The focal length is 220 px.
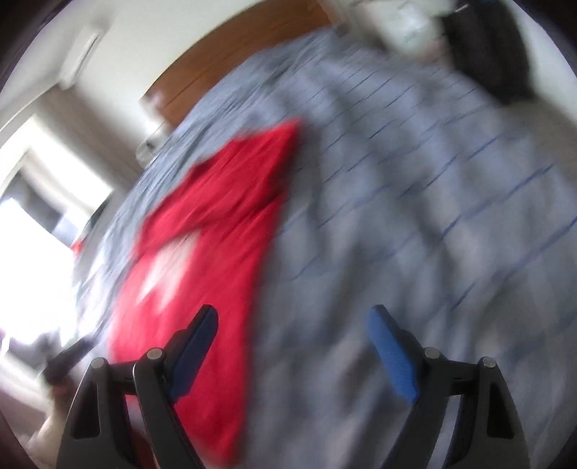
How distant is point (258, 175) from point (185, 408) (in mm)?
278

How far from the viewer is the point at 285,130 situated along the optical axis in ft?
1.00

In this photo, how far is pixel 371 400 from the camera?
0.10 metres

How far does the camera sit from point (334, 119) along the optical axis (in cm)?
26.3

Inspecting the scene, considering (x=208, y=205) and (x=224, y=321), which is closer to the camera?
(x=224, y=321)

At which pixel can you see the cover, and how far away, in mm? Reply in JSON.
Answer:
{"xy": [433, 224], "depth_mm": 134}

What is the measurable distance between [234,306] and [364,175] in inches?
6.40

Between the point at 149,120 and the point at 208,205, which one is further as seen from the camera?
the point at 149,120

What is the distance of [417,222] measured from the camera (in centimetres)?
14.2

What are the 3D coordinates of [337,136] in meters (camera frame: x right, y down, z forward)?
(0.055, -0.133, 0.237)

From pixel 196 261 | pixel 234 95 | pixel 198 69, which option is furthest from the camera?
pixel 198 69

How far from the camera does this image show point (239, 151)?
1.154 ft

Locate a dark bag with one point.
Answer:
[494,47]

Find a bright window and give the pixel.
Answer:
[32,245]

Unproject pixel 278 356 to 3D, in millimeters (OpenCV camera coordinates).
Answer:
(-9, 75, 142)

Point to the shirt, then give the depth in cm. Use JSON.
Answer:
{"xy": [209, 260], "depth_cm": 23.8}

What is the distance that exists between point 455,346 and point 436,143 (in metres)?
0.17

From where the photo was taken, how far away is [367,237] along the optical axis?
0.519ft

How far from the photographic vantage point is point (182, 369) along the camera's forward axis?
6.7 centimetres

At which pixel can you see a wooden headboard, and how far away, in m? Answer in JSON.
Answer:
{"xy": [228, 66], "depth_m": 1.219}

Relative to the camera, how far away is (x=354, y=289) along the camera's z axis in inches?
5.66

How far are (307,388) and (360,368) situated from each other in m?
0.04
